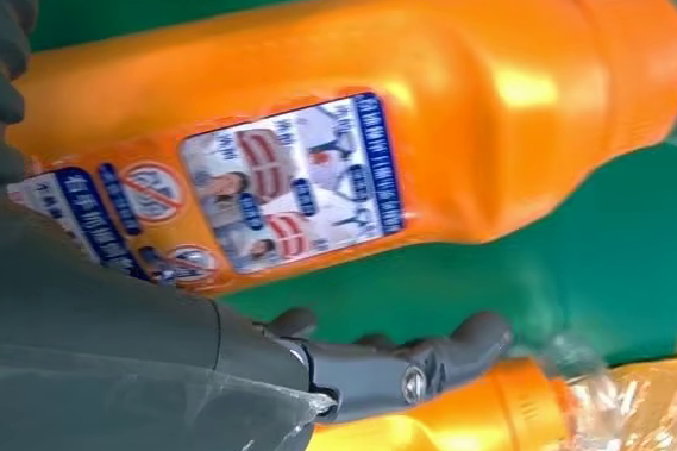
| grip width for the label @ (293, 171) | 6.1 centimetres |
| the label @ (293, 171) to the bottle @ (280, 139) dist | 1.1 centimetres |
